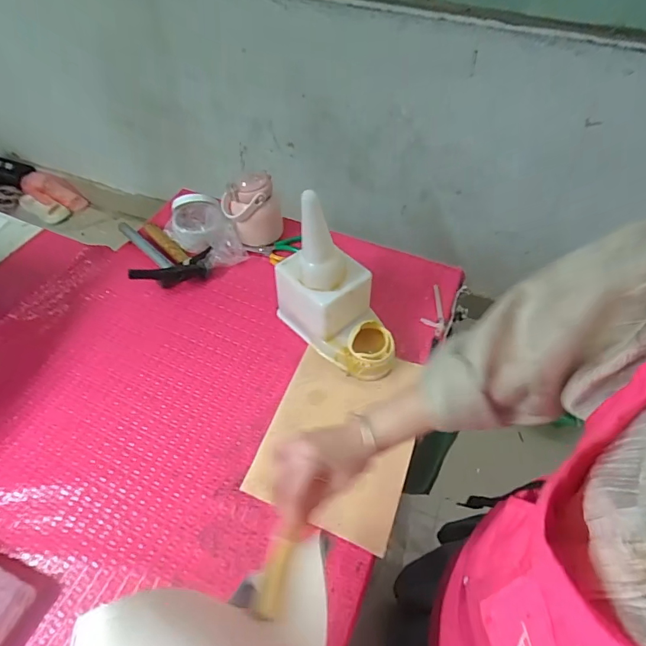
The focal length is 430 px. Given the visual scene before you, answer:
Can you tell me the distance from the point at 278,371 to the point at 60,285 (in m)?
0.428

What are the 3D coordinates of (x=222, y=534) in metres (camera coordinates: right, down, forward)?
(-0.125, 0.264, 0.539)

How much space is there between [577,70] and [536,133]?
0.591 feet

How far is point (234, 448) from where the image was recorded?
60.6 centimetres

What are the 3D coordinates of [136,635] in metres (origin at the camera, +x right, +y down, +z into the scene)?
(-0.114, 0.191, 0.264)

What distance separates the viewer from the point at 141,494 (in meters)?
0.566

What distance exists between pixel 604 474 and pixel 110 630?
1.015ft

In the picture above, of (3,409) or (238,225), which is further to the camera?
(238,225)

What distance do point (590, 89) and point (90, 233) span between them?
7.313ft

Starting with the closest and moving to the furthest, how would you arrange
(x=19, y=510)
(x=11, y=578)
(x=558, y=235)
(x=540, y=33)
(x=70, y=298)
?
(x=11, y=578) < (x=19, y=510) < (x=70, y=298) < (x=540, y=33) < (x=558, y=235)

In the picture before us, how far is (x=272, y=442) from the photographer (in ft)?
1.970

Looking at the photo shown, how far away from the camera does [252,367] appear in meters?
0.692

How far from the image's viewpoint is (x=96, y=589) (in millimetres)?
500

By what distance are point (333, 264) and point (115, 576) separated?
0.469 m

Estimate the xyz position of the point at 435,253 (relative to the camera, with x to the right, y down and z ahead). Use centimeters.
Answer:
(39.3, -24.4, 151.6)

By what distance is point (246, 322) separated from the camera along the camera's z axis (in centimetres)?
74.6

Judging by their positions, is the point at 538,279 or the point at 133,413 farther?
the point at 133,413

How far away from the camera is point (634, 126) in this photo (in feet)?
3.557

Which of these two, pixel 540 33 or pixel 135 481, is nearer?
pixel 135 481

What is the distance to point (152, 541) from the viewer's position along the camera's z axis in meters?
0.531

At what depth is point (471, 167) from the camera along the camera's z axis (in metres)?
1.257

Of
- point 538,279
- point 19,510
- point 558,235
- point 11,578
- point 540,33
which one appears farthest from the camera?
point 558,235

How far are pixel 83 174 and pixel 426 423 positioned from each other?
2501mm
